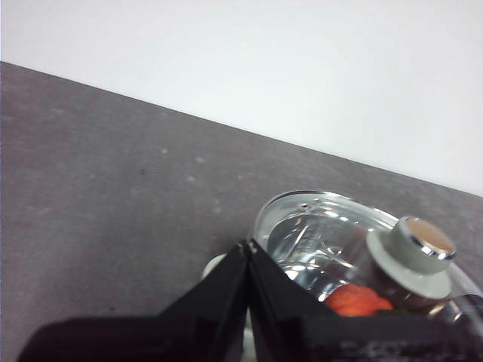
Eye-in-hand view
> Treated as a south-up map, would the lid lie to the north of the orange pumpkin?
(A) yes (B) no
(B) no
> If a curtain were drawn across the photo starting from the right edge, would the lid be hidden before the centre is?
(A) no (B) yes
(B) yes
> Someone who gets it wrong says the lid is on which side of the gripper in the camera view, left or right?
(A) right (B) left
(B) left
> Would a gripper entering from the right border of the photo reach the orange pumpkin sooner than one entering from the left border?
(A) no (B) yes
(B) yes
> If the photo were read like a map with north at the top, which of the lid or the orange pumpkin would be further south?
(A) the orange pumpkin (B) the lid
(A) the orange pumpkin
